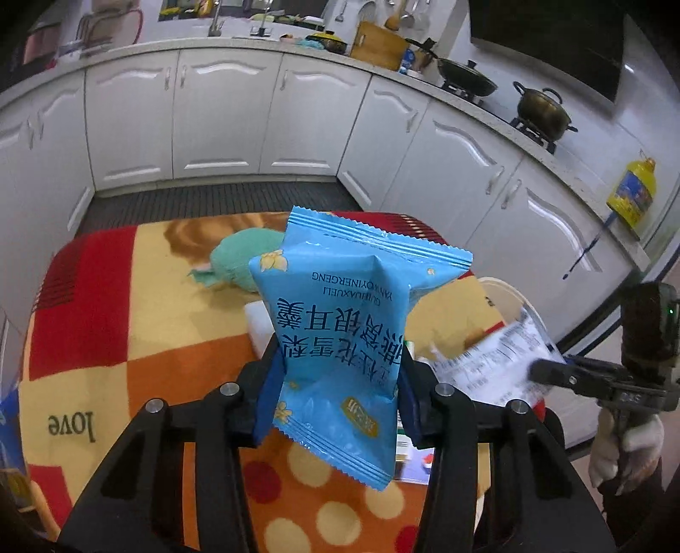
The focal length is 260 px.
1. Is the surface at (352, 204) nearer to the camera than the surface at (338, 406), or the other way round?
the surface at (338, 406)
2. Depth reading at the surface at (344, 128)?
~48.9 in
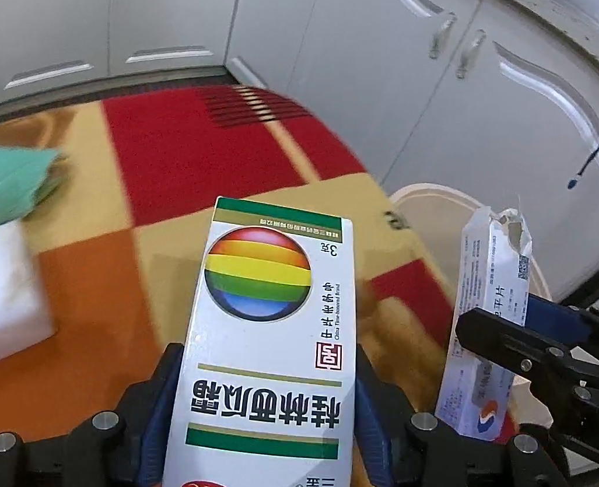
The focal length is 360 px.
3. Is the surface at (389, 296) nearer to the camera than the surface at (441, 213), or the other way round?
the surface at (389, 296)
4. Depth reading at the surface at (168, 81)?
~48.6 in
